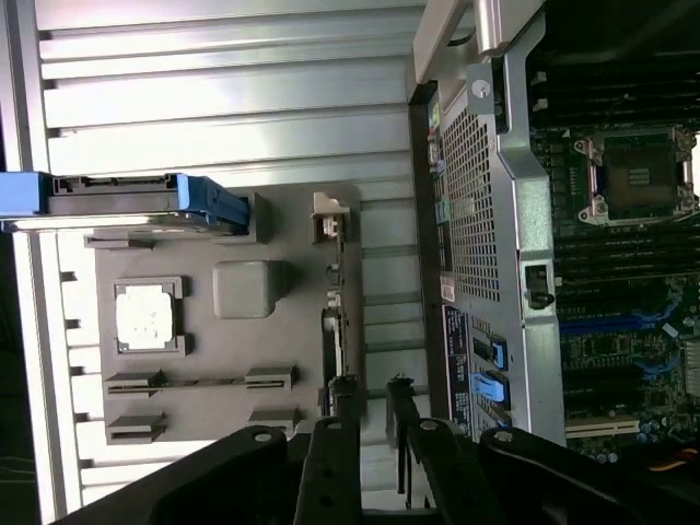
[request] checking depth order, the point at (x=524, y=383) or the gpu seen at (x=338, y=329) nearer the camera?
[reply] Should be the point at (x=524, y=383).
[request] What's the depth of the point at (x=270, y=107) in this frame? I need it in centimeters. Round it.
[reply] I'd say 36 cm.
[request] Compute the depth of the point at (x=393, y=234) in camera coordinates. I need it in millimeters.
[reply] It's 358 mm away.
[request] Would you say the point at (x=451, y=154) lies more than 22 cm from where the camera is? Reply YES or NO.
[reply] YES
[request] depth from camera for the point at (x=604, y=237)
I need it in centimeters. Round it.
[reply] It's roughly 34 cm from the lens.
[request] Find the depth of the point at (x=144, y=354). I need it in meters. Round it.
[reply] 0.34 m from the camera.
